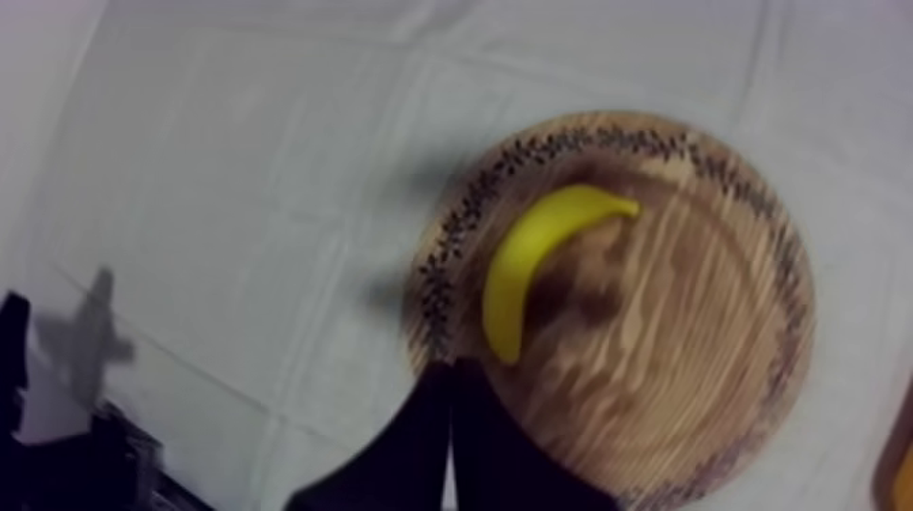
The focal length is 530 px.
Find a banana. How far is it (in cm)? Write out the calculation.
Pixel: (575, 207)
Opposite edges: (483, 330), (599, 189)
Span in the image = sqrt((599 - 483)**2 + (330 - 189)**2) = 183 px
Actual span ~ 12.8 cm
Distance from the camera = focal length * actual span / span in the image = 530 * 12.8 / 183 = 37.1 cm
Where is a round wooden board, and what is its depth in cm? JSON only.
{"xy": [648, 389], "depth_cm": 36.3}
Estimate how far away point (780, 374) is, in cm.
33.5
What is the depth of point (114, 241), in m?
0.48
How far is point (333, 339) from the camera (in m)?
0.42
